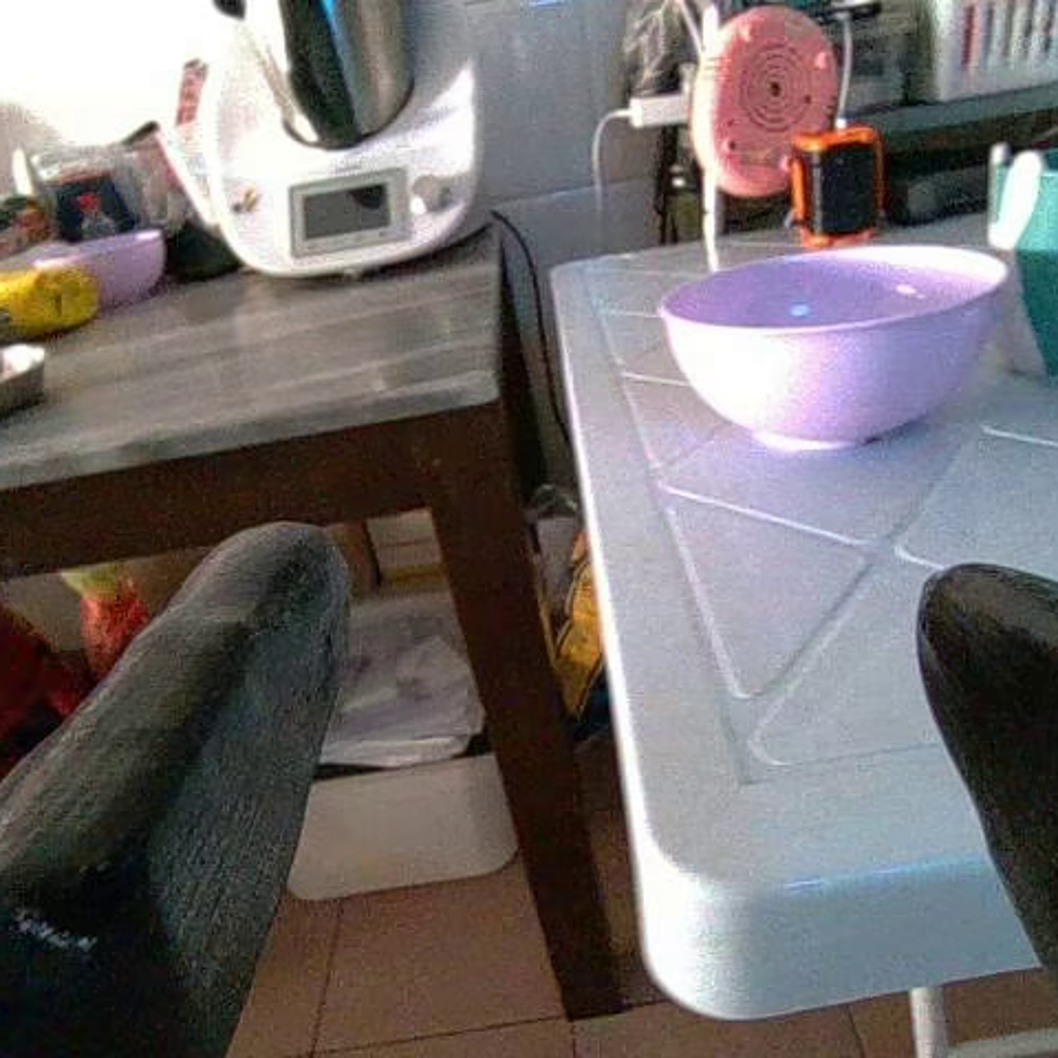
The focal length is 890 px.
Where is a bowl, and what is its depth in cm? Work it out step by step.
Position in the image: (832, 336)
Opposite edges: (681, 369), (993, 325)
Span in pixels = sqrt((993 - 681)^2 + (369 - 325)^2) = 315 px
Physical span ≈ 11.9 cm
Distance = focal length * physical span / span in pixels = 890 * 11.9 / 315 = 33.6 cm
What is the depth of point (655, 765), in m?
0.22
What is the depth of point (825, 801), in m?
0.20
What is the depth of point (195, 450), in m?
0.56
